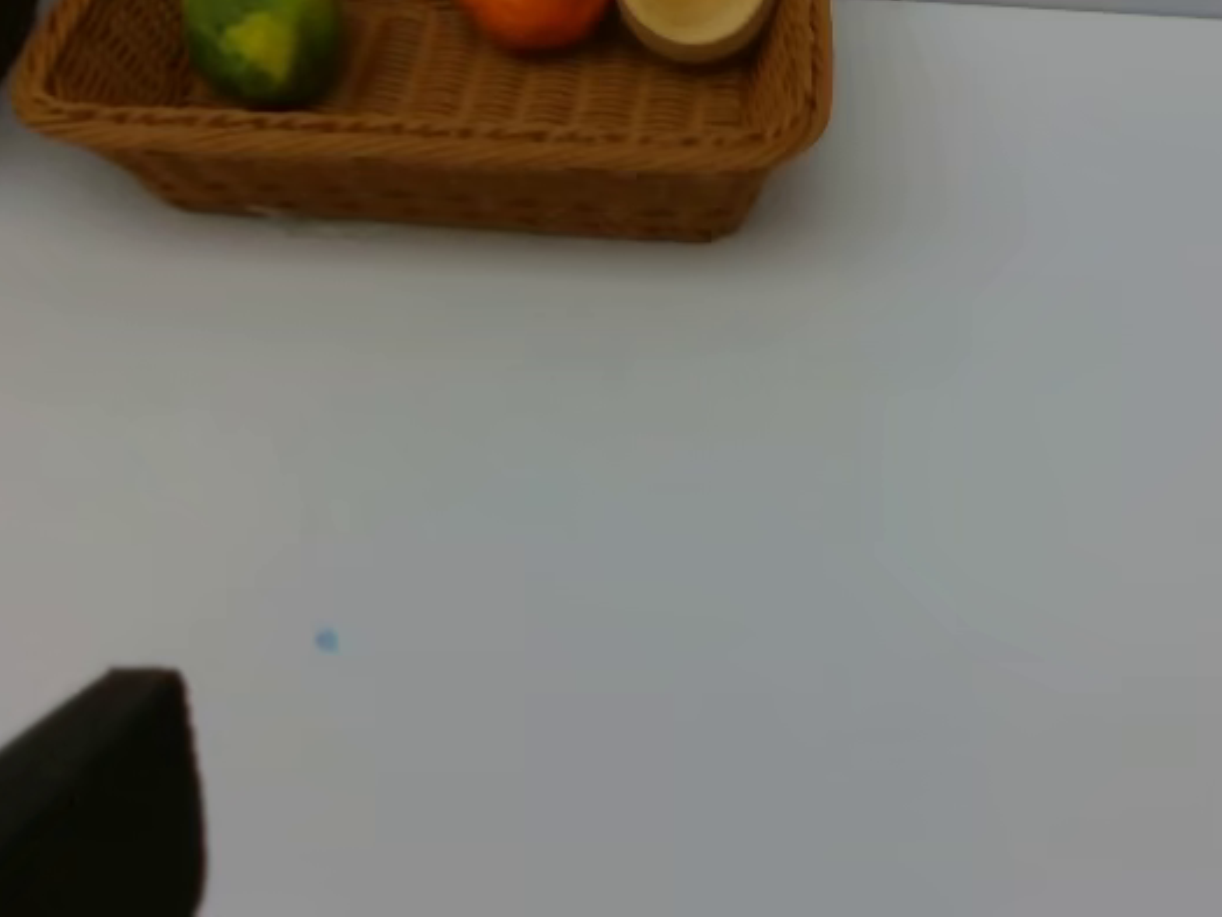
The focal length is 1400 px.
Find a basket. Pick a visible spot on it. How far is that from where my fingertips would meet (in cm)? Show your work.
Where the fingertips would meet: at (728, 729), depth ≈ 12.0 cm
Basket: at (430, 159), depth ≈ 48.6 cm
Ahead = object depth - fingertip depth = 48.6 - 12.0 = 36.6 cm
Right of the fingertips ≈ -8.9 cm
Down from the fingertips ≈ -10.3 cm
Distance = √(ahead² + right² + down²) = √(36.6² + (-8.9)² + (-10.3)²) = 39.0 cm
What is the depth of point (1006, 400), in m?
0.487
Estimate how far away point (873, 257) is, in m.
0.535
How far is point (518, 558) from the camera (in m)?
0.444
